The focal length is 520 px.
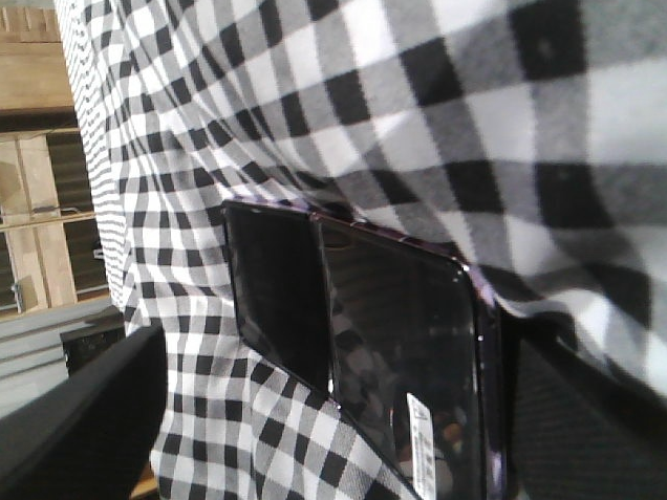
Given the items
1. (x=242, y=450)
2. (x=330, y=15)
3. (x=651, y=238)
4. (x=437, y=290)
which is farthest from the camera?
(x=242, y=450)

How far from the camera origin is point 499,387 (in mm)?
107

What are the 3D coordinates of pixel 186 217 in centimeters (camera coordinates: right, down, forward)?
(-7.2, -1.6, 25.3)

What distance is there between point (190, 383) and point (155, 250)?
7.4 centimetres

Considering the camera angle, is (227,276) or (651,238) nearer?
(651,238)

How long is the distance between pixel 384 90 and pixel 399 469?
0.356 feet

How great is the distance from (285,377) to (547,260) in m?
0.17

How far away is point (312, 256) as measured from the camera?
0.542ft

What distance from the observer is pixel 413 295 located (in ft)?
0.42

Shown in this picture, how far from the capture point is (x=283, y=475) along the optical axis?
21.4 centimetres

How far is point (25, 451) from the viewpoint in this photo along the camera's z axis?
0.07 metres

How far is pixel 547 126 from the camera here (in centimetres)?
6.8

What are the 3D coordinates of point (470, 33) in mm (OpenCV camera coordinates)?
(18, -29, 69)

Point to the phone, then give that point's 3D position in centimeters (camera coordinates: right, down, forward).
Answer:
(407, 365), at (1.9, 3.0, 13.5)

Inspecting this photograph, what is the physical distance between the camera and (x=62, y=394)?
0.08 m

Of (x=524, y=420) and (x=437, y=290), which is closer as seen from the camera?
(x=524, y=420)

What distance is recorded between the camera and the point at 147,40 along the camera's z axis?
8.51 inches

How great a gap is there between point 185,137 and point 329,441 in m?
0.14
